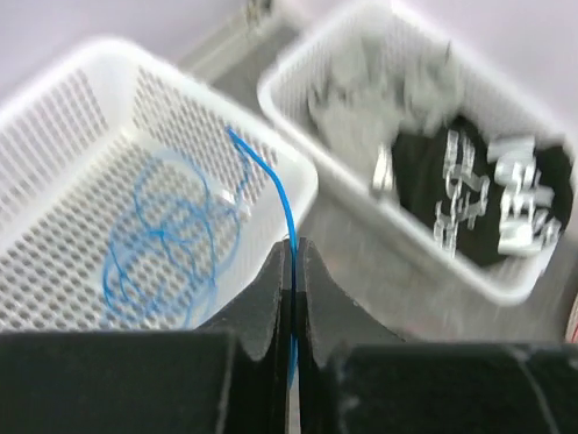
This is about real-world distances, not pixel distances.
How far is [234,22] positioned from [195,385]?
0.69 meters

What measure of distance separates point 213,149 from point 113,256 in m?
0.15

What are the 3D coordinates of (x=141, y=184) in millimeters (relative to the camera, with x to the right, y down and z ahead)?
(-160, -36, 496)

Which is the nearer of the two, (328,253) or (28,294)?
(28,294)

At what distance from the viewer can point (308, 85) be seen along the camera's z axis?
54.2 centimetres

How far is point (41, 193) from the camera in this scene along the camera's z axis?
456 mm

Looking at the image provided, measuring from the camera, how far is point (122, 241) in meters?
0.47

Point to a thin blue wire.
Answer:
(271, 177)

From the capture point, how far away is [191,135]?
48.3 centimetres

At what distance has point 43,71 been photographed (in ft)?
1.42

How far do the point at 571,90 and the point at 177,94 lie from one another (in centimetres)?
44.9

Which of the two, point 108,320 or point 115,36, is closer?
point 108,320

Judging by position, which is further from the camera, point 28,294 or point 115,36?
point 115,36

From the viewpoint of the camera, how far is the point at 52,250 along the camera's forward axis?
0.45 metres

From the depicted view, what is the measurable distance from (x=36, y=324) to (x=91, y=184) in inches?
5.77

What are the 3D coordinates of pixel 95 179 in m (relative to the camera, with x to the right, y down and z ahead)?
(-0.205, -0.040, 0.486)

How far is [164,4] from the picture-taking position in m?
0.51

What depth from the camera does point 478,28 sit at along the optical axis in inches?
20.92
